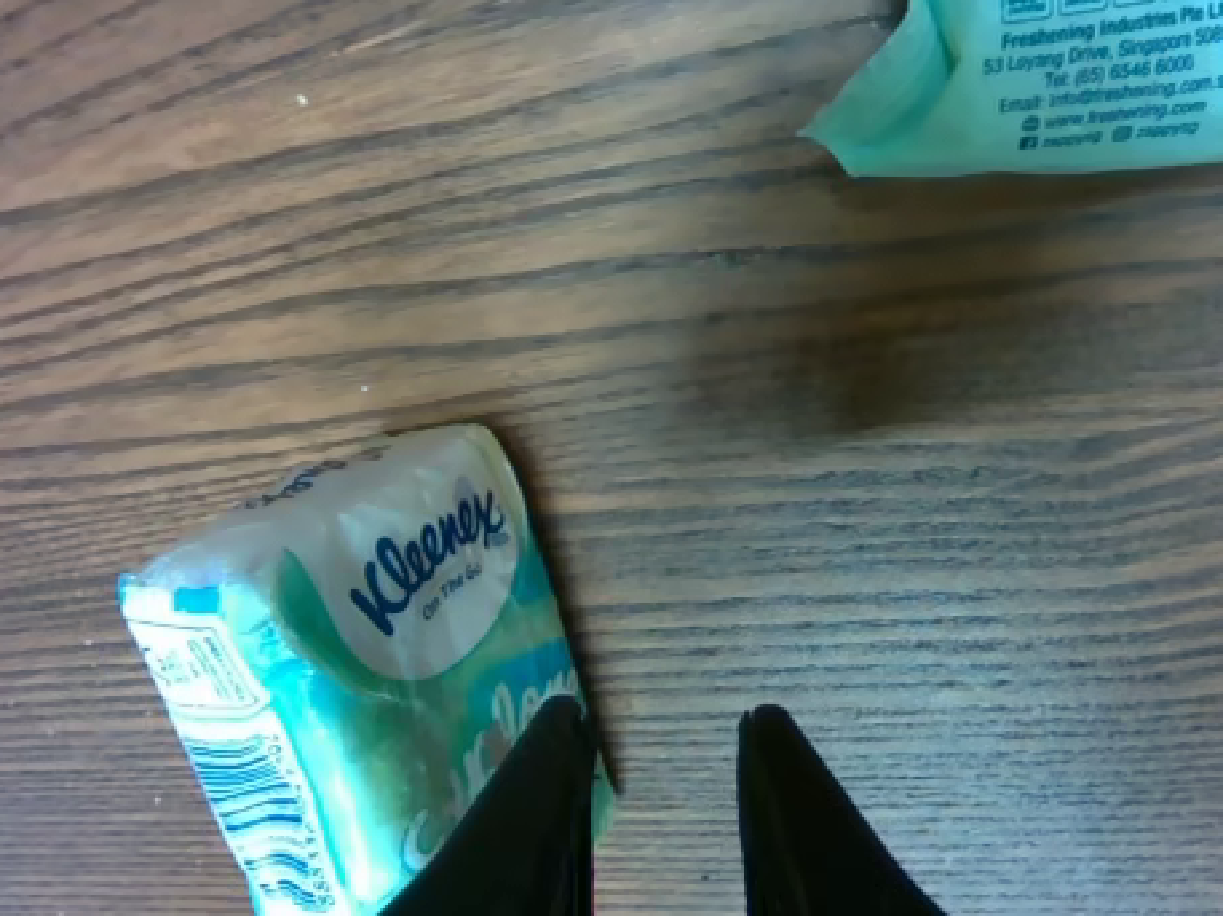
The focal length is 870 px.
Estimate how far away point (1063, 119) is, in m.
0.084
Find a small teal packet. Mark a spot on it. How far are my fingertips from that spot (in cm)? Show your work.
Where the fingertips would meet: pixel (689, 749), depth ≈ 9.5 cm
Small teal packet: pixel (343, 622), depth ≈ 9.6 cm
Ahead = object depth - fingertip depth = 9.6 - 9.5 = 0.1 cm
Right of the fingertips ≈ -3.8 cm
Down from the fingertips ≈ -1.3 cm
Distance = √(ahead² + right² + down²) = √(0.1² + (-3.8)² + (-1.3)²) = 4.0 cm
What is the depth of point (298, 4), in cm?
12.2
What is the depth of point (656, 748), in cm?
14.9
